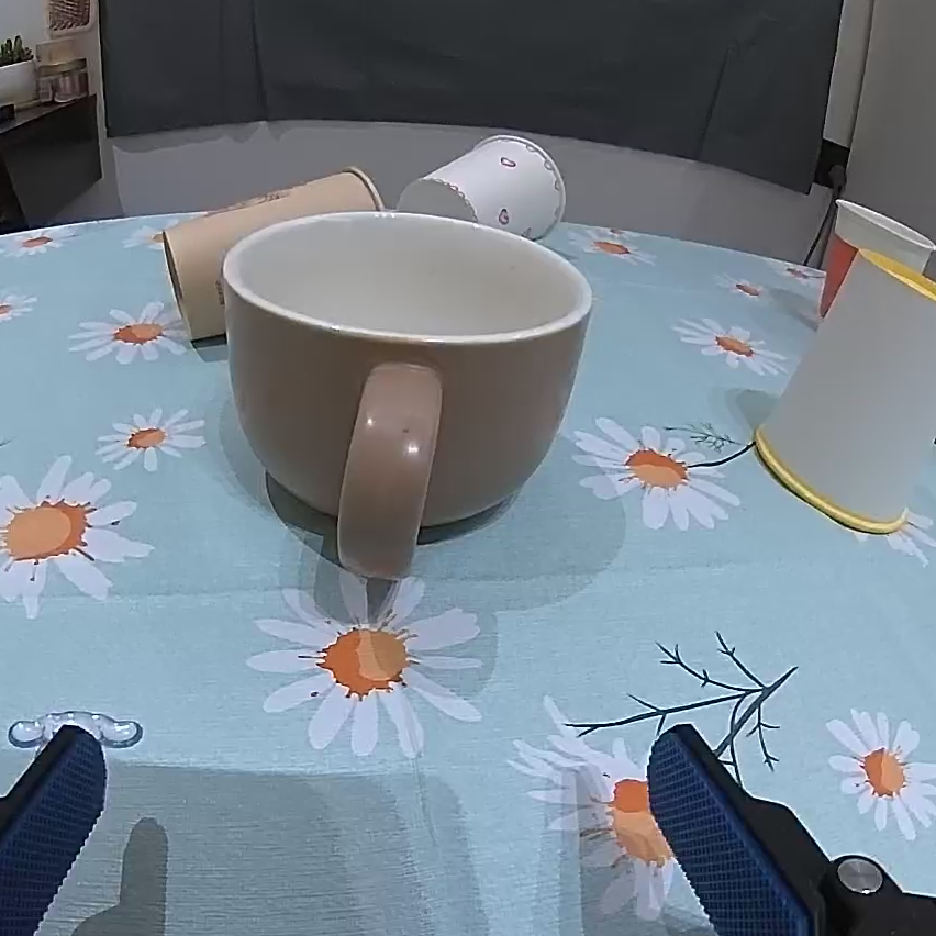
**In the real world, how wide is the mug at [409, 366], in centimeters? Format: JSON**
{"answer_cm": 8.5}

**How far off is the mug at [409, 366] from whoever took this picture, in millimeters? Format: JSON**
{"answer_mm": 137}

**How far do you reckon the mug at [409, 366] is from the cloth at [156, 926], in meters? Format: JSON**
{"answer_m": 0.122}

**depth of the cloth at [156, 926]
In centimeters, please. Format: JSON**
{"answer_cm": 10.9}

